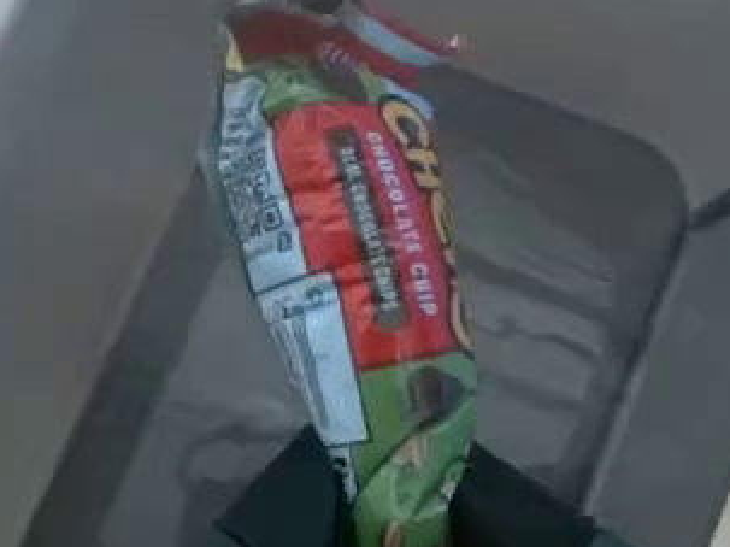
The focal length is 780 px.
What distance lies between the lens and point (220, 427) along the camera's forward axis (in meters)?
0.189

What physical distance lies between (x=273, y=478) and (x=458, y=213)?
125 millimetres

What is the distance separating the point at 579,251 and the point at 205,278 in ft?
0.302

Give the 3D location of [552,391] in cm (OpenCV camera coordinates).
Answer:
(4.4, 2.8, 18.6)

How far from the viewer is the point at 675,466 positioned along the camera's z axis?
181 millimetres

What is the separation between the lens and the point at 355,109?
93 mm

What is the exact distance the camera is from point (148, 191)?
0.666ft

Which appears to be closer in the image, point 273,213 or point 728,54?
point 273,213

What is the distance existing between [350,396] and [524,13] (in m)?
0.153

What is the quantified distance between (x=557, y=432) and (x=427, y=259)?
109 millimetres

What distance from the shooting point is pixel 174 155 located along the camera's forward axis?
0.672ft

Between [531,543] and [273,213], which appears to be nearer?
[531,543]

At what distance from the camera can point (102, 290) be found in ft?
0.649

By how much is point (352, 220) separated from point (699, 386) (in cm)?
12.9

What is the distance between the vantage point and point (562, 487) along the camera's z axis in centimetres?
18.1

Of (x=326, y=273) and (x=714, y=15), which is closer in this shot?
(x=326, y=273)

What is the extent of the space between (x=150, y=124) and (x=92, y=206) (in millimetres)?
26

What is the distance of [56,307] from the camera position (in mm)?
197

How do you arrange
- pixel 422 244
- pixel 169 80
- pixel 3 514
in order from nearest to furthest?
pixel 422 244, pixel 3 514, pixel 169 80

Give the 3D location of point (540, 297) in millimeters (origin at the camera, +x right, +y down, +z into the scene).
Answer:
(42, 6, 191)

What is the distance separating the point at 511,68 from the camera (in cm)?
20.4

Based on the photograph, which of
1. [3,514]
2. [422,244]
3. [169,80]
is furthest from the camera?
[169,80]

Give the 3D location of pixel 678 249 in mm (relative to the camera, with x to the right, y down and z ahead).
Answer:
(75, -5, 193)
